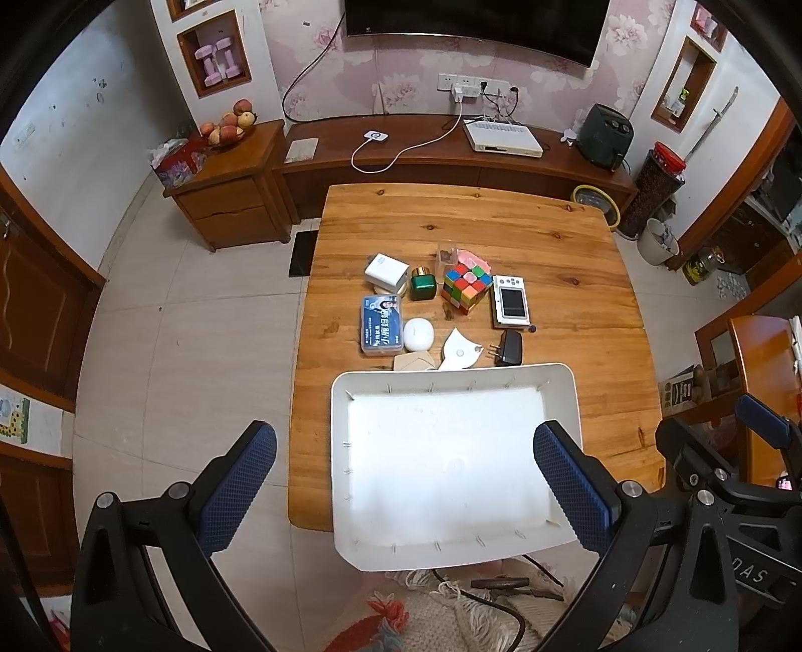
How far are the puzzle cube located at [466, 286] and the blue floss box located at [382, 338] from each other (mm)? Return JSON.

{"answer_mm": 143}

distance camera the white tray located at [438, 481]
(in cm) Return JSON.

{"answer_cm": 38.5}

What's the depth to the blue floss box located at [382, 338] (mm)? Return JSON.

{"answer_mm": 429}

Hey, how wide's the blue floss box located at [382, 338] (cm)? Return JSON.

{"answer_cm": 5.7}

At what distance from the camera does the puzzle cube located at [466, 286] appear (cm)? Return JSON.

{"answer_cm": 44.0}

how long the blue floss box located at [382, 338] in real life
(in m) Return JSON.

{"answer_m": 0.089}

